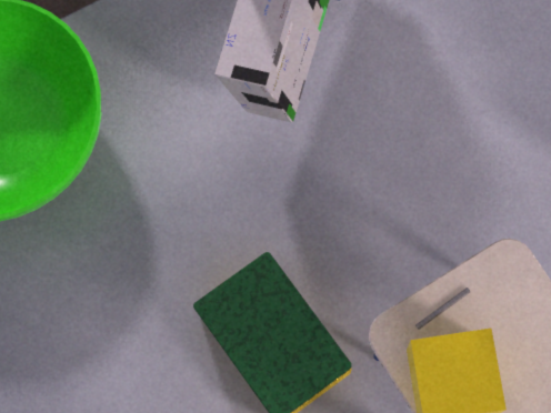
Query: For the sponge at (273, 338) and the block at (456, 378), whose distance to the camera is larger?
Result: The sponge.
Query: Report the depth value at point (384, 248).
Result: Approx. 933 millimetres.
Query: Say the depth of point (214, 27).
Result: Approx. 979 millimetres.
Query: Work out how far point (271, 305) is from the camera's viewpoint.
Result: Approx. 888 millimetres.
